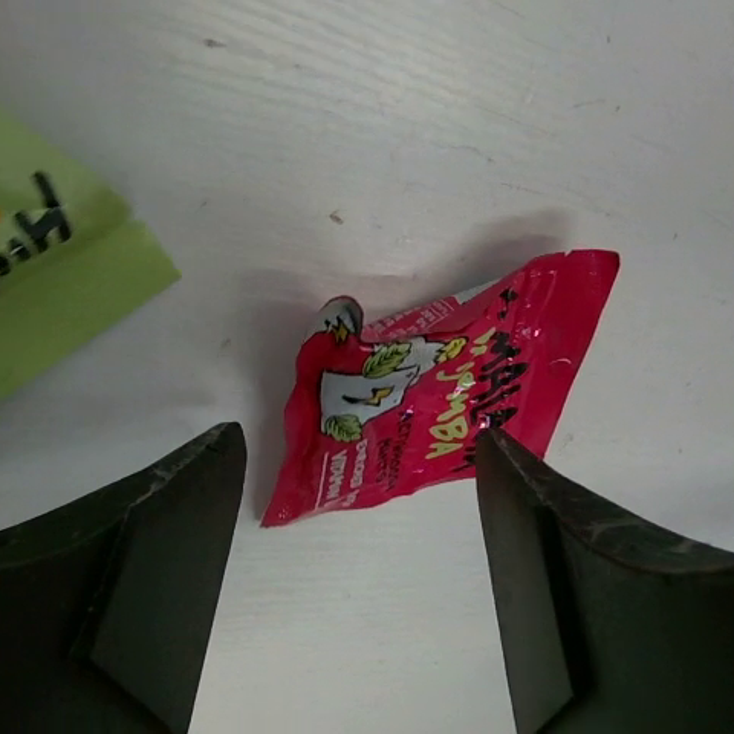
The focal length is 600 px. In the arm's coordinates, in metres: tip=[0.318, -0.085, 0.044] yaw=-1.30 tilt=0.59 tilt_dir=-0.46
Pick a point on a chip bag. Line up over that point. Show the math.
Chip bag: at (392, 401)
Going straight down, the gripper lands at: (340, 418)
Gap right in the image ≈ 0.016 m
Gap up in the image ≈ 0.001 m
Image right, in the arm's axes = (cos(yaw), sin(yaw)) = (cos(-1.30), sin(-1.30)) = (0.267, -0.964)
Image up, in the arm's axes = (-sin(yaw), cos(yaw)) = (0.964, 0.267)
Move = gap right × image right + gap up × image up = 0.016 × (0.267, -0.964) + 0.001 × (0.964, 0.267) = (0.005, -0.015) m
Goal = tip + move = (0.318, -0.085) + (0.005, -0.015) = (0.323, -0.100) m
Distance to move = √(0.005² + (-0.015)²) = 0.016 m
Lined up before moving (within 0.02 m)? 0.016 < 0.02, so yes
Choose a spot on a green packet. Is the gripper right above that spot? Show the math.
Green packet: at (25, 256)
Going straight down, the gripper lands at: (340, 418)
Gap right in the image ≈ -0.063 m
Gap up in the image ≈ 0.051 m
Image right, in the arm's axes = (cos(yaw), sin(yaw)) = (cos(-1.30), sin(-1.30)) = (0.267, -0.964)
Image up, in the arm's axes = (-sin(yaw), cos(yaw)) = (0.964, 0.267)
Move = gap right × image right + gap up × image up = -0.063 × (0.267, -0.964) + 0.051 × (0.964, 0.267) = (0.032, 0.074) m
Goal = tip + move = (0.318, -0.085) + (0.032, 0.074) = (0.350, -0.011) m
Distance to move = √(0.032² + 0.074²) = 0.081 m
Lined up (within 0.02 m)? 0.081 ≥ 0.02, so no
